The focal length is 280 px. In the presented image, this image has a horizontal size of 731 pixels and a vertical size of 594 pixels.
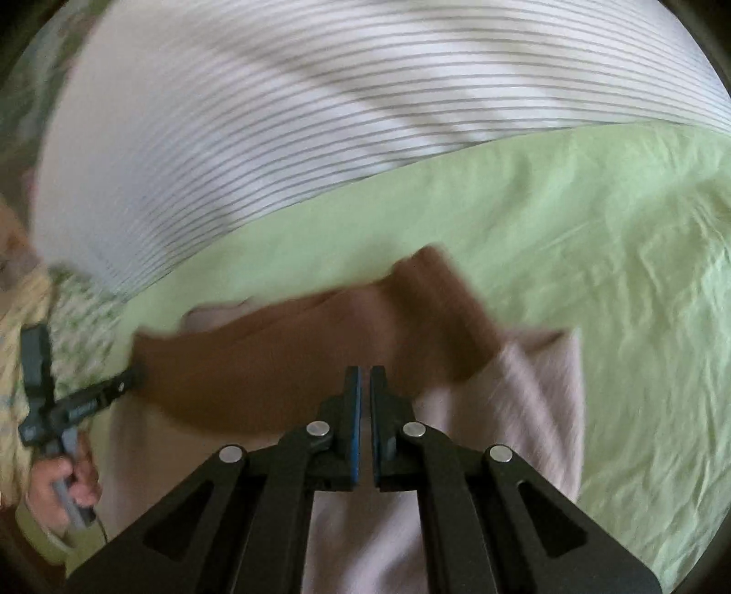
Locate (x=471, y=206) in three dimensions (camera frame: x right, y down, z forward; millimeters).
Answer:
(86, -74, 204)

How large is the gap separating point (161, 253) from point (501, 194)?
39.6cm

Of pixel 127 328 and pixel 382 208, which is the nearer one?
pixel 382 208

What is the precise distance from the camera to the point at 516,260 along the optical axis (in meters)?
0.159

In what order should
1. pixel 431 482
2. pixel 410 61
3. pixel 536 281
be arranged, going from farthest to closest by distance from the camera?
pixel 410 61, pixel 536 281, pixel 431 482

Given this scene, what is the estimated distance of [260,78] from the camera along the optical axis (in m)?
0.175

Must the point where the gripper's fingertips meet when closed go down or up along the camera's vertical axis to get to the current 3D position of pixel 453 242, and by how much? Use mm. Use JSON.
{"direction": "up", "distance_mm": 77}

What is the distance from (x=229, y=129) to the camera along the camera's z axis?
20.6 cm

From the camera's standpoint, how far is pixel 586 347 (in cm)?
11.3

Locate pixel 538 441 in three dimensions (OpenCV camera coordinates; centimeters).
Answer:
(7.4, 6.0, 9.1)

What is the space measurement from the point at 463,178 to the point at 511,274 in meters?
0.103

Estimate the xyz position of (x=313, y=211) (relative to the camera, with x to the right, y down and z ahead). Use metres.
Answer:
(-0.046, -0.081, 0.250)

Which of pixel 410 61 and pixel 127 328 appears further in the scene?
pixel 127 328

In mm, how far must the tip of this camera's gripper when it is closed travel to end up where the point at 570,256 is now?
144

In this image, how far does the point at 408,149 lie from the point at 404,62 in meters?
0.089

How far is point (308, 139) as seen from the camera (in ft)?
0.752

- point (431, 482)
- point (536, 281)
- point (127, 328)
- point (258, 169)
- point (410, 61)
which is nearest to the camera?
point (431, 482)

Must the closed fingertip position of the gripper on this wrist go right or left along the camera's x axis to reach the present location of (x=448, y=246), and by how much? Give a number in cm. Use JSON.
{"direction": "right", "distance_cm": 5.8}

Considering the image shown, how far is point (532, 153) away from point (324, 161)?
0.195m

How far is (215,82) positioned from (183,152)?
7.8cm

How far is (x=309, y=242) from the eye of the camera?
234 millimetres

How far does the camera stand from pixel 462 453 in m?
0.068

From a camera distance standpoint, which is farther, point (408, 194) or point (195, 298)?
point (195, 298)

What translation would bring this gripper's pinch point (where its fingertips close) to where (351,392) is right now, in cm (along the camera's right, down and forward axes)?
(-0.6, -0.4, -3.3)

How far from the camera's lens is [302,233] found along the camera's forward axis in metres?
0.243

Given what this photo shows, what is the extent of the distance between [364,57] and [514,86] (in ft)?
0.492

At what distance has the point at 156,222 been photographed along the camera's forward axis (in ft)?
0.866
